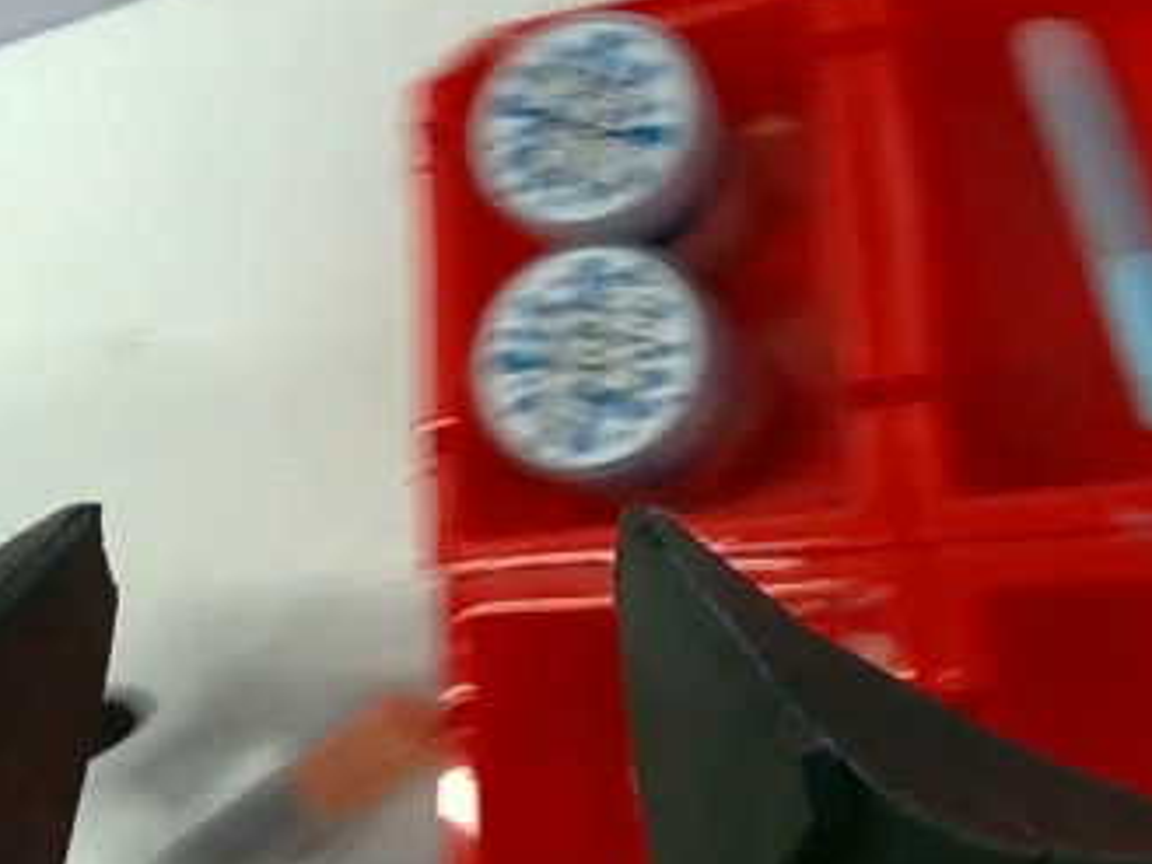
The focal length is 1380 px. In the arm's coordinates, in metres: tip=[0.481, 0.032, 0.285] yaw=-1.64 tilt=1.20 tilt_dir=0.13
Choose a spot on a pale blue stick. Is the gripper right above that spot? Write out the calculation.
Pale blue stick: at (1115, 225)
Spot straight below the gripper: (836, 674)
Offset right in the picture ≈ 0.083 m
Offset up in the picture ≈ 0.108 m
Picture right, in the arm's axes = (cos(yaw), sin(yaw)) = (cos(-1.64), sin(-1.64)) = (-0.069, -0.998)
Picture up, in the arm's axes = (-sin(yaw), cos(yaw)) = (0.998, -0.069)
Move = offset right · picture right + offset up · picture up = 0.083 · (-0.069, -0.998) + 0.108 · (0.998, -0.069) = (0.102, -0.090) m
Goal = tip + move = (0.481, 0.032) + (0.102, -0.090) = (0.583, -0.058) m
Length of the move = √(0.102² + (-0.090)²) = 0.136 m
Lined up (within 0.02 m)? 0.136 ≥ 0.02, so no
